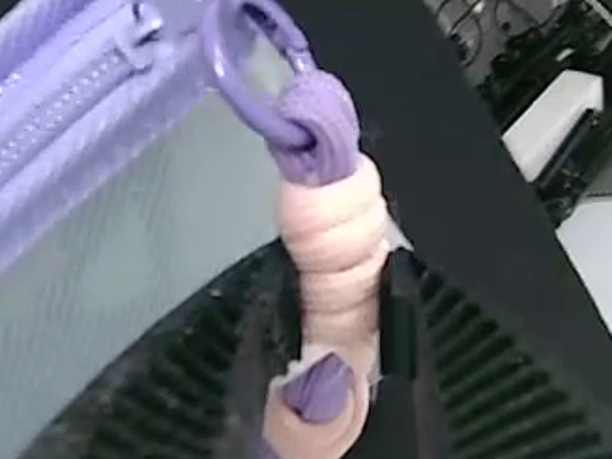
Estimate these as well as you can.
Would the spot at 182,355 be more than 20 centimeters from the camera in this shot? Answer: no
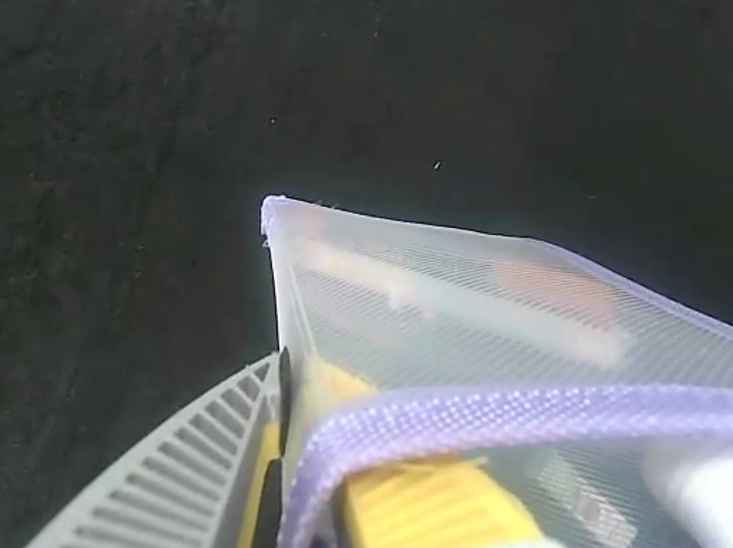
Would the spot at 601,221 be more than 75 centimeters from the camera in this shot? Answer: no
